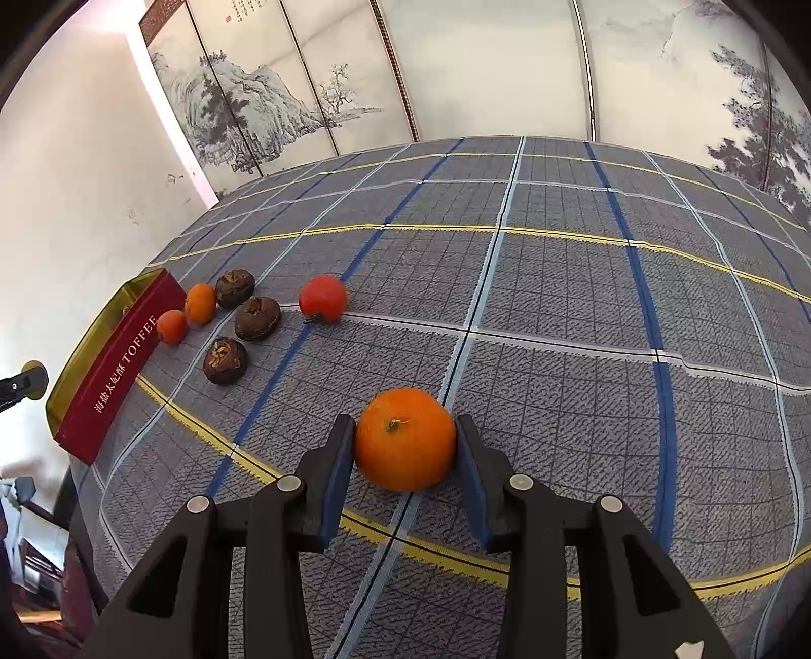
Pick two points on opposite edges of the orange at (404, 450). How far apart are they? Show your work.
Actual span ≈ 3.9 cm
Edge pixels: (399, 492), (412, 387)
Span in the image = sqrt((412 - 399)^2 + (492 - 387)^2) = 106 px
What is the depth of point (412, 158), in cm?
41.3
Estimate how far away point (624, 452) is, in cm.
10.0
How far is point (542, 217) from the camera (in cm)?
22.4
